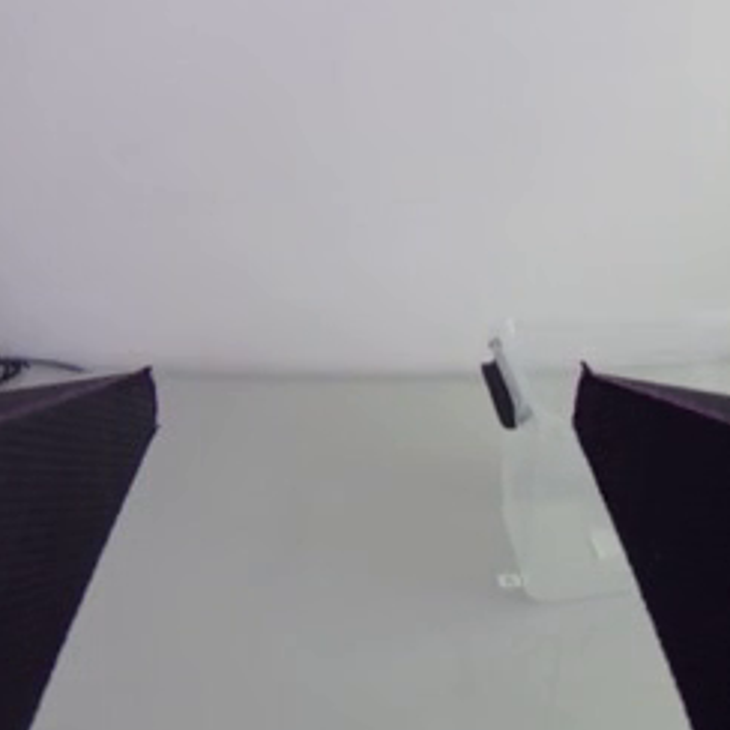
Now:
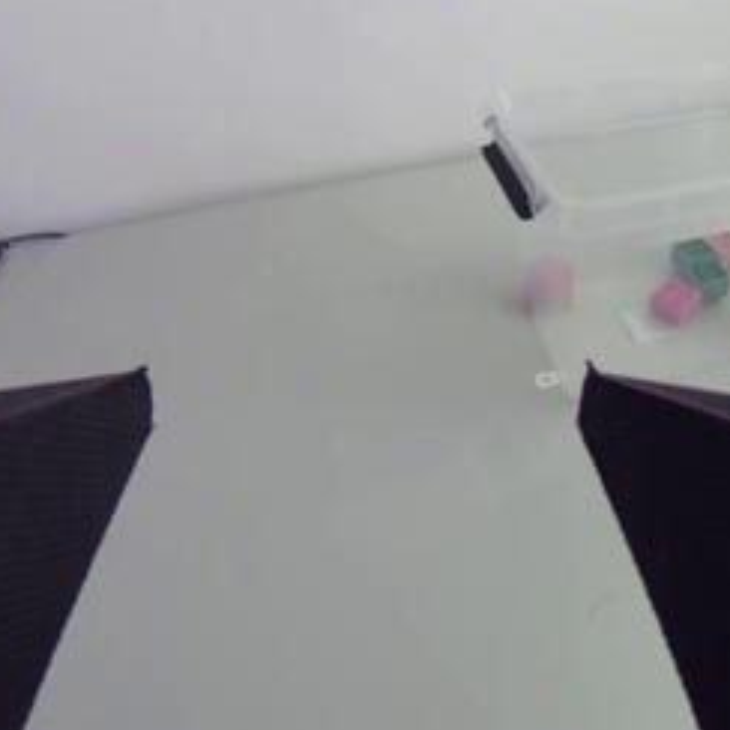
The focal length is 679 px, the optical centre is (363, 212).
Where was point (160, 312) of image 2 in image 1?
[160, 459]
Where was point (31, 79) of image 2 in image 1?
[86, 220]
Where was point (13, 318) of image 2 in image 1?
hidden
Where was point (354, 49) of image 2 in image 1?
[384, 261]
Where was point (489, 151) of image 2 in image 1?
[487, 367]
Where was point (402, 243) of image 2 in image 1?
[396, 444]
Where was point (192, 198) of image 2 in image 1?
[209, 367]
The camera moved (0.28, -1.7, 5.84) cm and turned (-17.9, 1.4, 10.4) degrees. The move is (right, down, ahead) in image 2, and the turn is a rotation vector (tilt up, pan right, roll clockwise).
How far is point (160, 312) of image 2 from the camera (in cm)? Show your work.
Match in image 1: (160, 459)
Lens distortion: too large to triangulate
Depth by eye ~ 63.3 cm
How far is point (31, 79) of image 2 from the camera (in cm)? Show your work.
Match in image 1: (86, 220)
Lens distortion: too large to triangulate
Depth by eye ~ 70.5 cm
